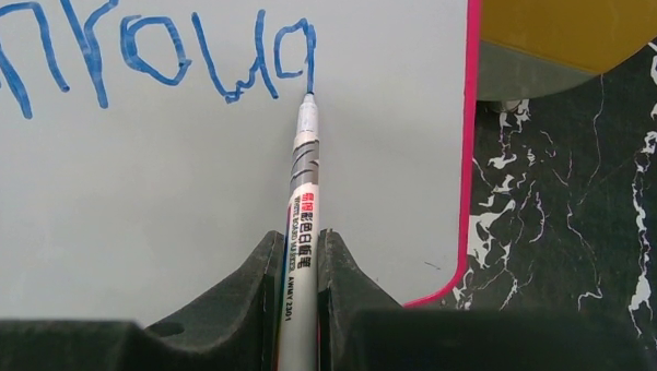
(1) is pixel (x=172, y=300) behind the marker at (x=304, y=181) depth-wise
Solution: Yes.
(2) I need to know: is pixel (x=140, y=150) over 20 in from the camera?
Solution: No.
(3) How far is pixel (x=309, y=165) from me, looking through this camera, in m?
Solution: 0.165 m.
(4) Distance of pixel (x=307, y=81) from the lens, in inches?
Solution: 7.5 in.
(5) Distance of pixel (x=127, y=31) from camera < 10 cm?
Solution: No.
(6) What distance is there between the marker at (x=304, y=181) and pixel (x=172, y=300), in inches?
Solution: 5.2 in.
